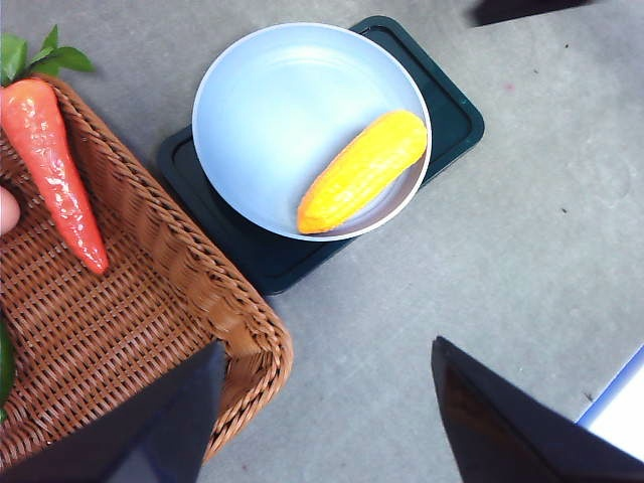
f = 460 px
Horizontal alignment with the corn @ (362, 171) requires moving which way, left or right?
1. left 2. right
2. right
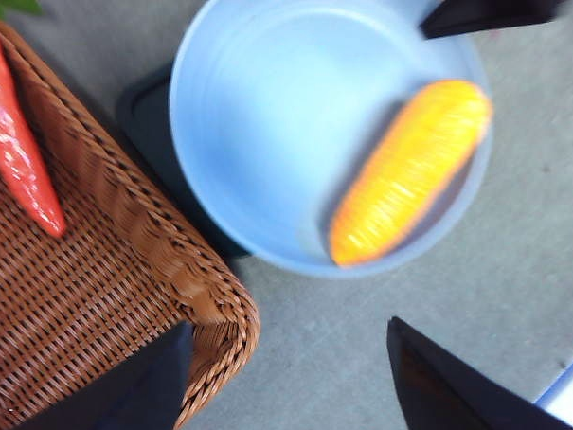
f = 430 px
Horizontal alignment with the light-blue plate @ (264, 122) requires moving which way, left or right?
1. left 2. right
1. left
